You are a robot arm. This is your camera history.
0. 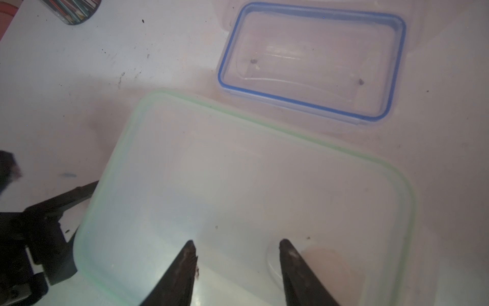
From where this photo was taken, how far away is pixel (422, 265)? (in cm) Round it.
14
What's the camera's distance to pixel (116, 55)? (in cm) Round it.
26
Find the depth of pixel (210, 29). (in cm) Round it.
23
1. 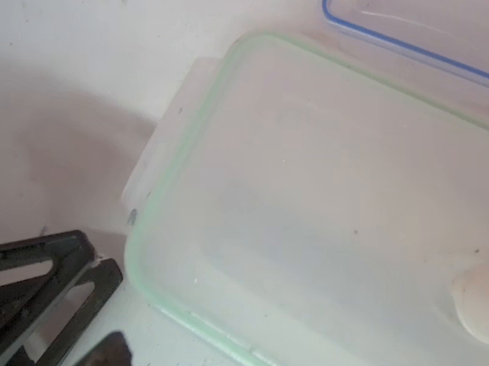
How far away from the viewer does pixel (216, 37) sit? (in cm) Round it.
30
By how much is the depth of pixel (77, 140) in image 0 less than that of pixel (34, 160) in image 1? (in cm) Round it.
9
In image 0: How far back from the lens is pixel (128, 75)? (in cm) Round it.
24
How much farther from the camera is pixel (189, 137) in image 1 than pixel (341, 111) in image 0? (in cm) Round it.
4
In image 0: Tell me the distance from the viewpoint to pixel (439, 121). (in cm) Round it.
16
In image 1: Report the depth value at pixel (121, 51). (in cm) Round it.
32
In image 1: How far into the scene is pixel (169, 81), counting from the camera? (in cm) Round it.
30
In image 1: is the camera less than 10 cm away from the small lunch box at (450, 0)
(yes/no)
no
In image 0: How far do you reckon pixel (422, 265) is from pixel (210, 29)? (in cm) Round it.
32
